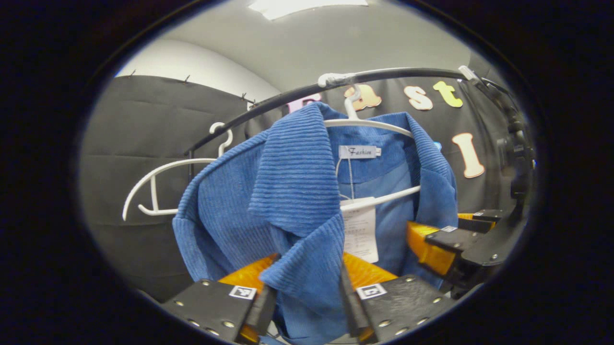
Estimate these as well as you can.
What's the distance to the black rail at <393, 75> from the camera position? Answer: 6 inches
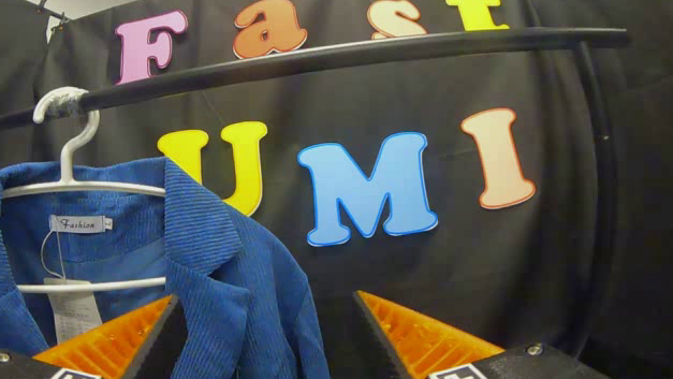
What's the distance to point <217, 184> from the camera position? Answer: 35 inches
